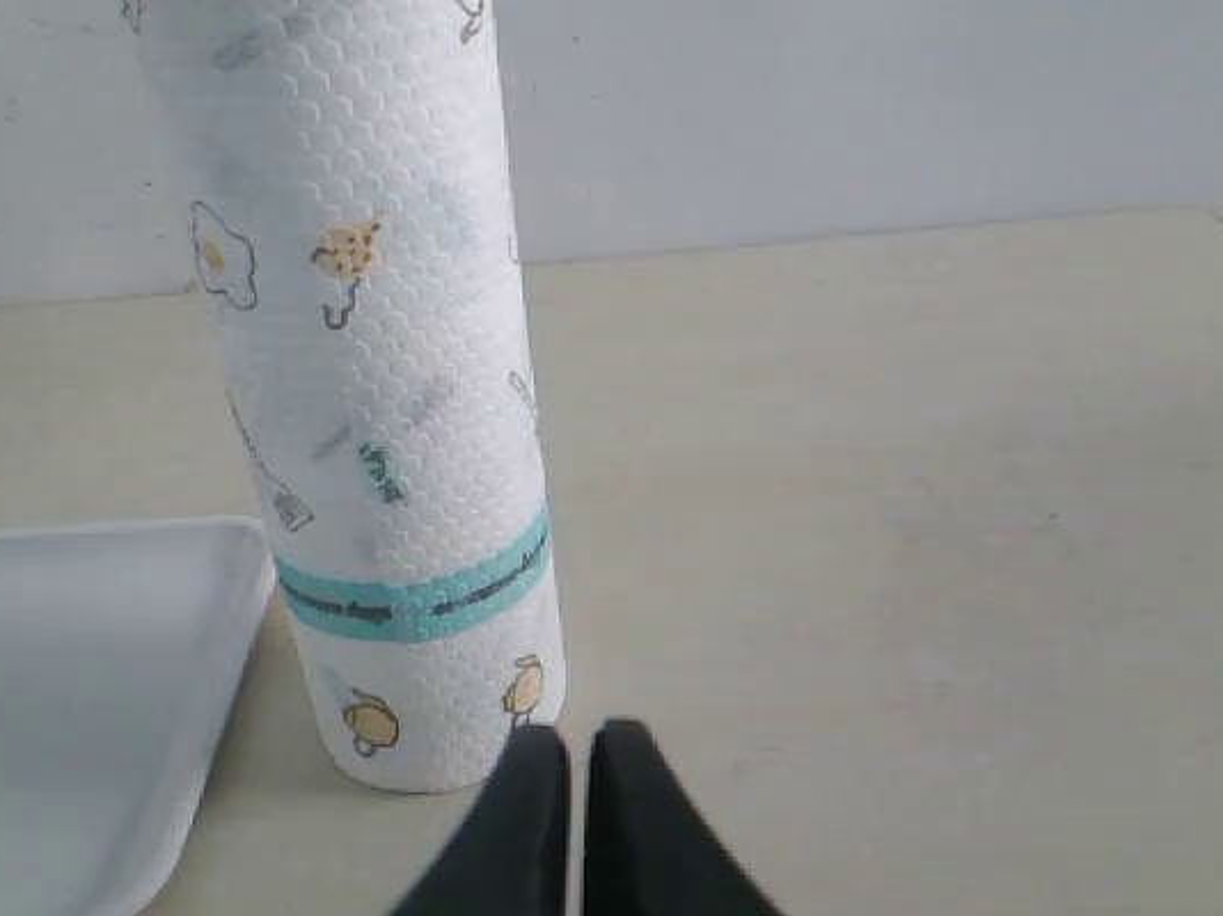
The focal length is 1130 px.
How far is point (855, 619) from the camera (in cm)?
39.8
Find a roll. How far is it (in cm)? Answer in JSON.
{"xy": [333, 127], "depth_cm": 23.7}
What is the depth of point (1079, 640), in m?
0.38
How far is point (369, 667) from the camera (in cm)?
32.0
